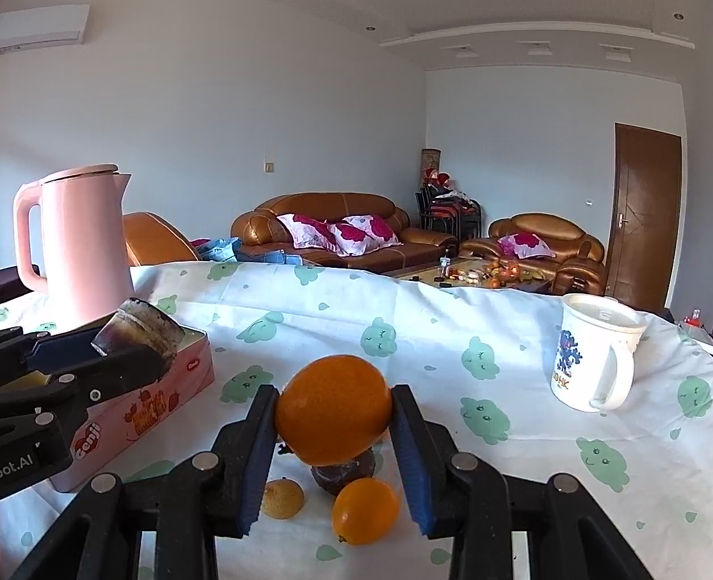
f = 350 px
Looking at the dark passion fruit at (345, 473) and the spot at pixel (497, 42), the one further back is the spot at pixel (497, 42).
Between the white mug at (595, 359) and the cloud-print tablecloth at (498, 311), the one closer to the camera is the white mug.
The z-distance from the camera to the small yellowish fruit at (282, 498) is 16.6 cm.
